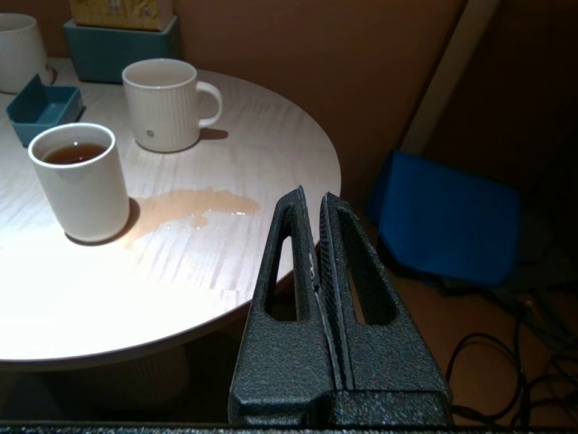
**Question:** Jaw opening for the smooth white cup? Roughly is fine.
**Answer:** 7 centimetres.

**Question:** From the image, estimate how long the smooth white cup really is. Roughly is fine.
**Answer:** 12 centimetres.

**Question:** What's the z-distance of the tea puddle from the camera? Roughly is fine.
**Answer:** 45 centimetres.

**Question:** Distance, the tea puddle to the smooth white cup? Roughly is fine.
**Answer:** 13 centimetres.

